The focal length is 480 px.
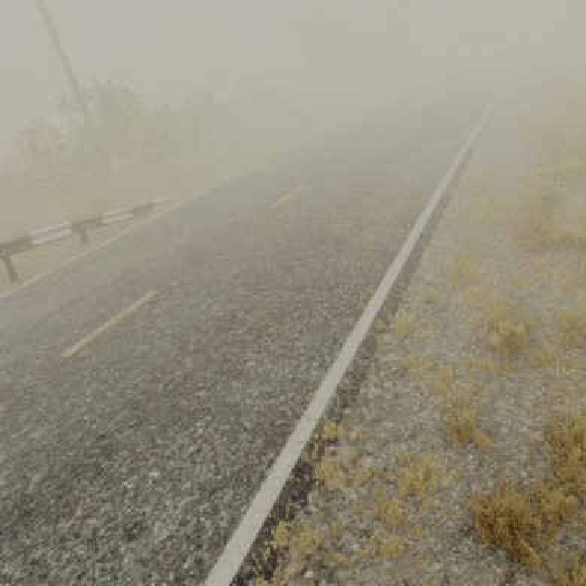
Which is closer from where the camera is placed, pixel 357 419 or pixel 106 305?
pixel 357 419

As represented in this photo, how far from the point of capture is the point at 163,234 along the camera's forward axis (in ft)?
36.1

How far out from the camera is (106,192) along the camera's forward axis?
14821 mm

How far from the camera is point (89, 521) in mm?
3993

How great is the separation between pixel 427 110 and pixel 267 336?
59.8 feet

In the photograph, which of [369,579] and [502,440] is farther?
[502,440]

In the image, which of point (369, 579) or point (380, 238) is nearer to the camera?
point (369, 579)

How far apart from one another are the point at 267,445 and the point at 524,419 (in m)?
2.30

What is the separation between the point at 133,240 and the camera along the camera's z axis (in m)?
11.1

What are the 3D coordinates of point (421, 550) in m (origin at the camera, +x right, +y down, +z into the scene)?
(0.90, 1.78, 3.29)

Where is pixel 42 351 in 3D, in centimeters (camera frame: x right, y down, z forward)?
(-324, 76, 681)

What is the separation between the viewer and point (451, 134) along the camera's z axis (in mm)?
15209

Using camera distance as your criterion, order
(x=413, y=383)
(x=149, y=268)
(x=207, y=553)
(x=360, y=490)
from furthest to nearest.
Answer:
1. (x=149, y=268)
2. (x=413, y=383)
3. (x=360, y=490)
4. (x=207, y=553)

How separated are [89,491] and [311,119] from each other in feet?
87.0

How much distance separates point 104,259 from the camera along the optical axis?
10.2m

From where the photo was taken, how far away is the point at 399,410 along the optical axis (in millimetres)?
4574

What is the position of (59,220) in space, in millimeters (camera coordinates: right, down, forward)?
(-6395, -2037, 14254)

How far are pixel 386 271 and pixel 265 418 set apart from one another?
10.7ft

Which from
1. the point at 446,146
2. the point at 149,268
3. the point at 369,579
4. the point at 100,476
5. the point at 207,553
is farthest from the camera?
the point at 446,146

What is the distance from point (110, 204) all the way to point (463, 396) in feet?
43.2

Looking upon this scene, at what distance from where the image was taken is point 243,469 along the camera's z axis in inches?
164
